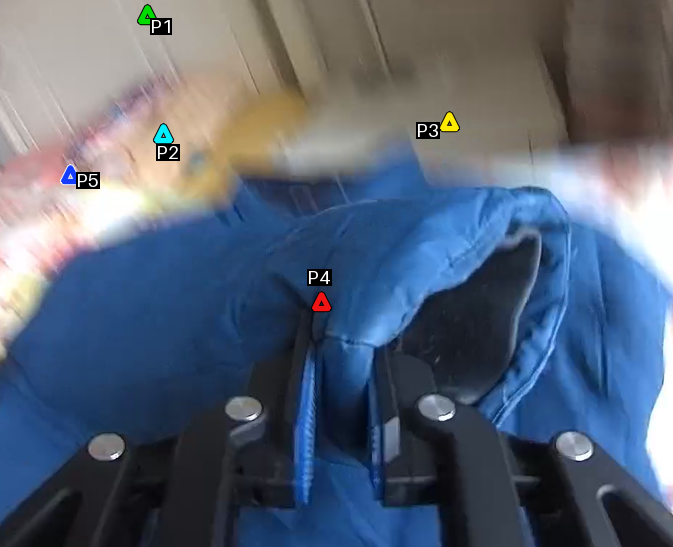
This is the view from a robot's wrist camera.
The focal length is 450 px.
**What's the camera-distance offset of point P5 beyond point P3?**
301 mm farther.

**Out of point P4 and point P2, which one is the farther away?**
Probably point P2.

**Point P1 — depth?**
Maybe 1046 mm.

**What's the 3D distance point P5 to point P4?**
Looks like 1216 mm.

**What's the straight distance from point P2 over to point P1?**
That's roughly 429 mm.

